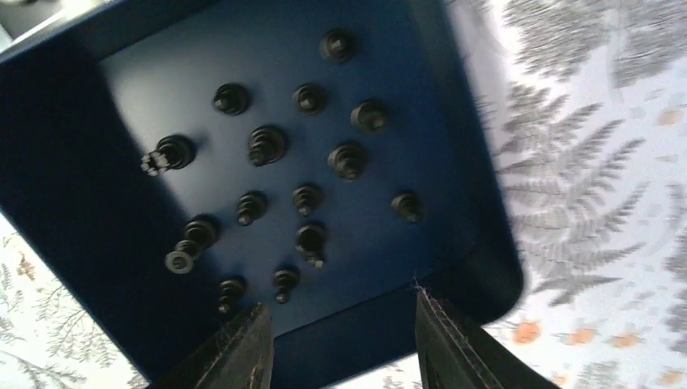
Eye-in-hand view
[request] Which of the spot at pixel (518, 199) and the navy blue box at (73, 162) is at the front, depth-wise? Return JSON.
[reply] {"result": "navy blue box at (73, 162)"}
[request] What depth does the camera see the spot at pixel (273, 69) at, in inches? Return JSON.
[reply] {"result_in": 6.8}
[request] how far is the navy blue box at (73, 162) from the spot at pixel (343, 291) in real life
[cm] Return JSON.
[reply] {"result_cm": 16.3}
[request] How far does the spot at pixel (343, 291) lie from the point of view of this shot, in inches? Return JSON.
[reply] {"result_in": 8.6}
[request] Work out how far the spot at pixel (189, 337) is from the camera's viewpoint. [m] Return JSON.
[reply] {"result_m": 0.202}
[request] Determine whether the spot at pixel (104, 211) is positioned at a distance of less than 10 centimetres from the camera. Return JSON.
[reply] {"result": false}
